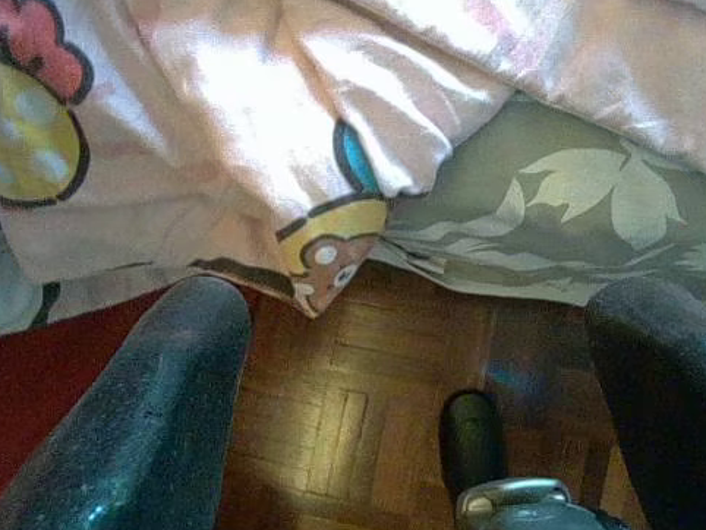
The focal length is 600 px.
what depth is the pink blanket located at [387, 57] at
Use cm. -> 22.4 centimeters
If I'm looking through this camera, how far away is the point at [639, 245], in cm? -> 28.6 centimeters
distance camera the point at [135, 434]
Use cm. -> 6.1 centimeters
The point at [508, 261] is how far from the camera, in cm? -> 35.8 centimeters
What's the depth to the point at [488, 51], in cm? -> 22.6 centimeters
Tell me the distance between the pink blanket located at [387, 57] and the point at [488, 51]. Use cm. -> 3.9 centimeters
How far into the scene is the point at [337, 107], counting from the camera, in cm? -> 22.8 centimeters
